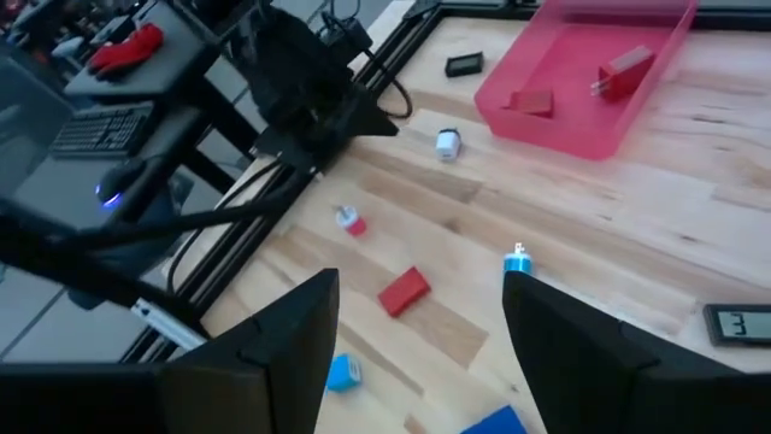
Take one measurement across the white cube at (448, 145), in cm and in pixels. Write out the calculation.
True span ≈ 4.6 cm
Endpoints: (448, 129), (448, 160)
Span in the image = 160 - 129 = 31 px
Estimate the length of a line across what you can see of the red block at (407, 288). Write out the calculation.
True span ≈ 6.0 cm
Endpoints: (385, 306), (423, 277)
Span in the image = sqrt((423 - 385)^2 + (306 - 277)^2) = 48 px
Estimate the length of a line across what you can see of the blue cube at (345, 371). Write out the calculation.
True span ≈ 4.2 cm
Endpoints: (341, 392), (349, 355)
Span in the image = sqrt((349 - 341)^2 + (392 - 355)^2) = 38 px
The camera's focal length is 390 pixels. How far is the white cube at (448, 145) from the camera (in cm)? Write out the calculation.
Depth = focal length * true span / span in the image = 390 * 4.6 / 31 = 57.9 cm
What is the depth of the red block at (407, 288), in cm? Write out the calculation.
Depth = focal length * true span / span in the image = 390 * 6.0 / 48 = 48.8 cm
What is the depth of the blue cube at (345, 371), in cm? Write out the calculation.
Depth = focal length * true span / span in the image = 390 * 4.2 / 38 = 43.1 cm
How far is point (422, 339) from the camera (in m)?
0.460
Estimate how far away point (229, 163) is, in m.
1.627
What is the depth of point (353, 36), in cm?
45.3
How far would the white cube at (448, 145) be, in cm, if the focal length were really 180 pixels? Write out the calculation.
Depth = focal length * true span / span in the image = 180 * 4.6 / 31 = 26.7 cm
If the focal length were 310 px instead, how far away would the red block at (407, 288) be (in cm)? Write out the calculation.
Depth = focal length * true span / span in the image = 310 * 6.0 / 48 = 38.8 cm
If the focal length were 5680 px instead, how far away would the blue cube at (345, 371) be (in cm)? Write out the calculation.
Depth = focal length * true span / span in the image = 5680 * 4.2 / 38 = 627.8 cm
